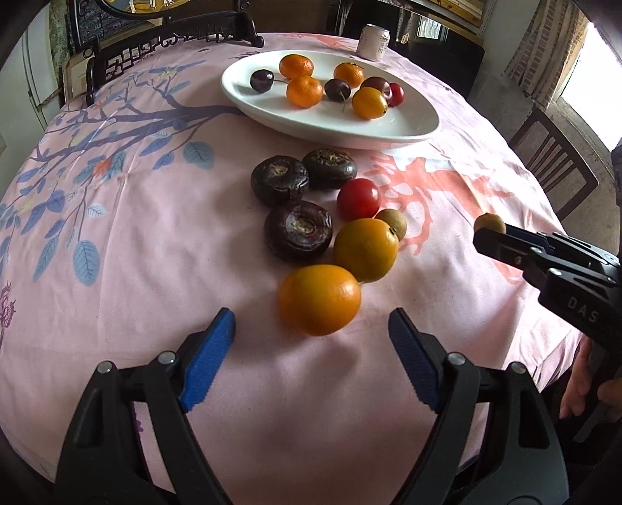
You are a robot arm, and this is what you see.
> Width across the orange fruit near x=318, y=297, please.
40 millimetres.
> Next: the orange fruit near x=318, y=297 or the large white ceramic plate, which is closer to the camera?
The orange fruit.
